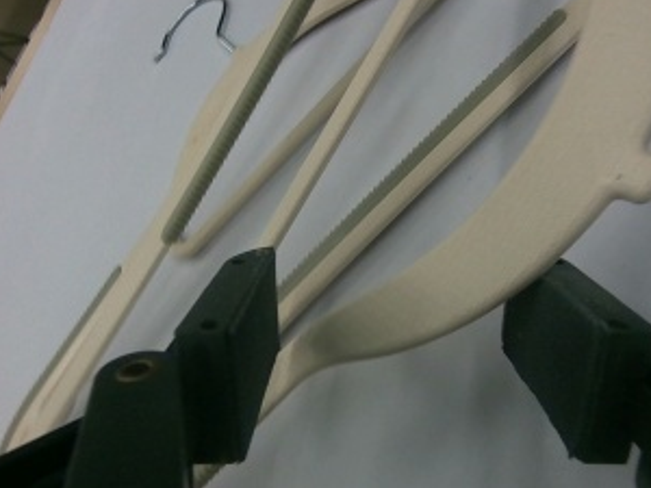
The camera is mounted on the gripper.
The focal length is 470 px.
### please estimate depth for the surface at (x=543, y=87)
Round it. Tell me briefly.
Roughly 0.14 metres from the viewpoint.

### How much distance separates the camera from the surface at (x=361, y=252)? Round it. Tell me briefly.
The camera is 0.15 metres from the surface at (x=361, y=252).

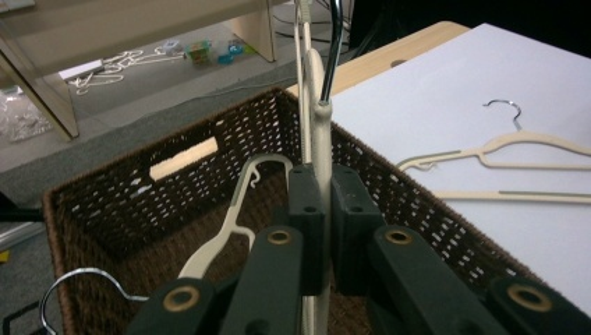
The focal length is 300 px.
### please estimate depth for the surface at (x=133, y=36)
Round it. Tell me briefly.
Roughly 1.37 metres from the viewpoint.

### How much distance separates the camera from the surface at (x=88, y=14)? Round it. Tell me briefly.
The camera is 1.26 metres from the surface at (x=88, y=14).

